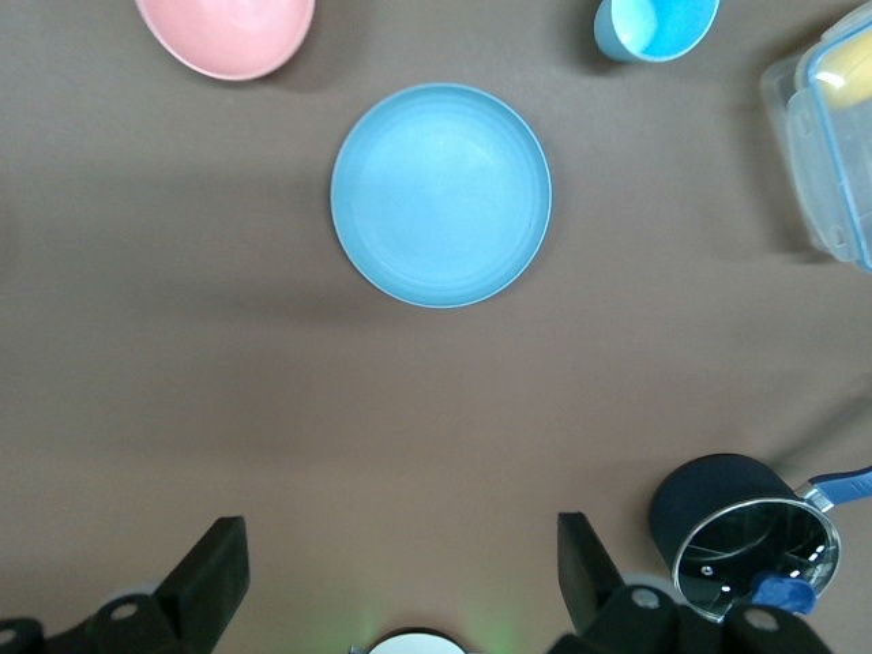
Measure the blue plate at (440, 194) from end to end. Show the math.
Actual span ≈ 19.9 cm
Edge pixels: (441, 85), (441, 307)
Span in the image = 307 - 85 = 222 px
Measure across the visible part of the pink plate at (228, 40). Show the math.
Actual span ≈ 11.0 cm
Edge pixels: (158, 40), (303, 40)
Span in the image = 303 - 158 = 145 px
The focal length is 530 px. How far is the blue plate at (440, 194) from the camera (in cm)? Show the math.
Distance from the camera = focal length × actual span / span in the image = 530 × 19.9 / 222 = 47.5 cm
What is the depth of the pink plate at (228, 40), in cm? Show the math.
Distance from the camera = focal length × actual span / span in the image = 530 × 11.0 / 145 = 40.2 cm
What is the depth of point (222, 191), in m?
0.49
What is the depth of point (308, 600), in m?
0.65
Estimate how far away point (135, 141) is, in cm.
47.4
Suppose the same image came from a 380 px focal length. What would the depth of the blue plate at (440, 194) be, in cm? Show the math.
Distance from the camera = focal length × actual span / span in the image = 380 × 19.9 / 222 = 34.1 cm
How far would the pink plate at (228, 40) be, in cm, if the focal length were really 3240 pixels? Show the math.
Distance from the camera = focal length × actual span / span in the image = 3240 × 11.0 / 145 = 245.8 cm
